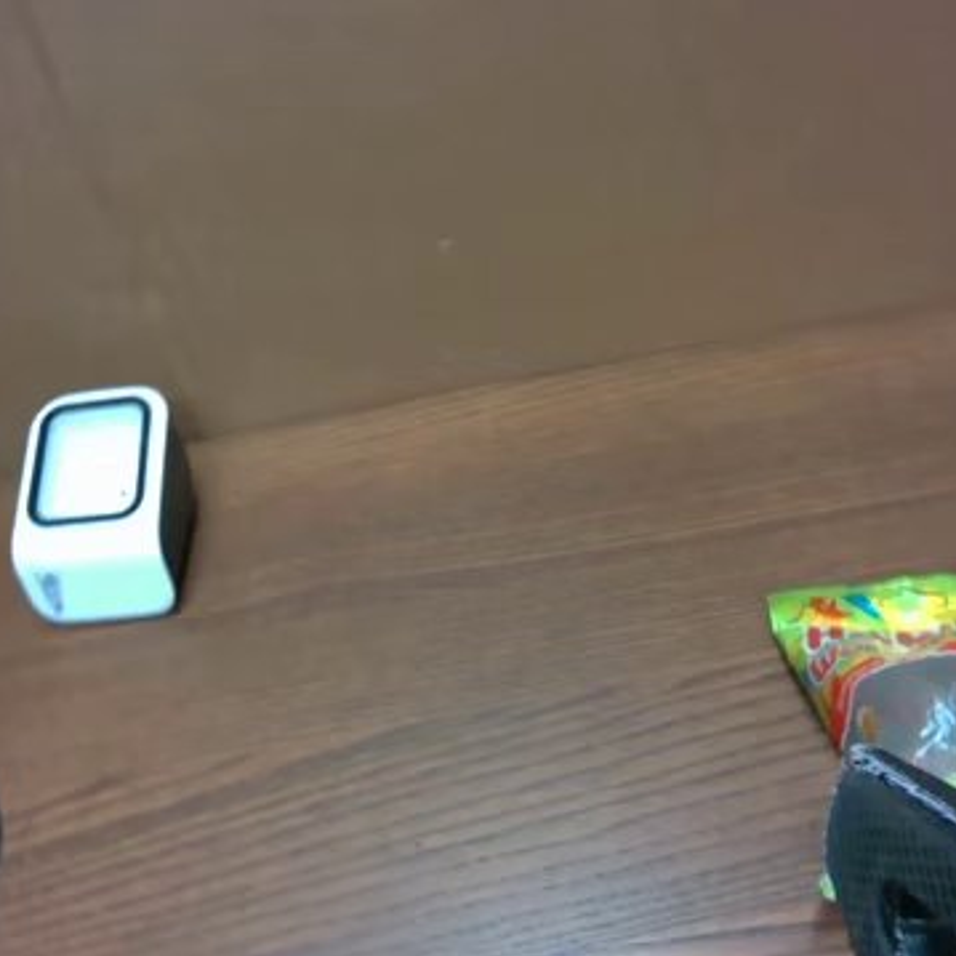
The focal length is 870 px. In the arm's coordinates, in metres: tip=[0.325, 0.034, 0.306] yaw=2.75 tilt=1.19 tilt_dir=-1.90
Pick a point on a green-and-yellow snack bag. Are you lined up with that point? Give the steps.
Green-and-yellow snack bag: pixel (936, 677)
Where the gripper would land if lowered straight down: below the picture
Offset right in the picture ≈ 0.180 m
Offset up in the picture ≈ 0.145 m
Picture right, in the arm's axes = (cos(yaw), sin(yaw)) = (cos(2.75), sin(2.75)) = (-0.924, 0.382)
Picture up, in the arm's axes = (-sin(yaw), cos(yaw)) = (-0.382, -0.924)
Move = offset right × picture right + offset up × picture up = 0.180 × (-0.924, 0.382) + 0.145 × (-0.382, -0.924) = (-0.222, -0.065) m
Goal = tip + move = (0.325, 0.034) + (-0.222, -0.065) = (0.103, -0.031) m
Length of the move = √((-0.222)² + (-0.065)²) = 0.231 m
Lined up (within 0.02 m)? 0.231 ≥ 0.02, so no
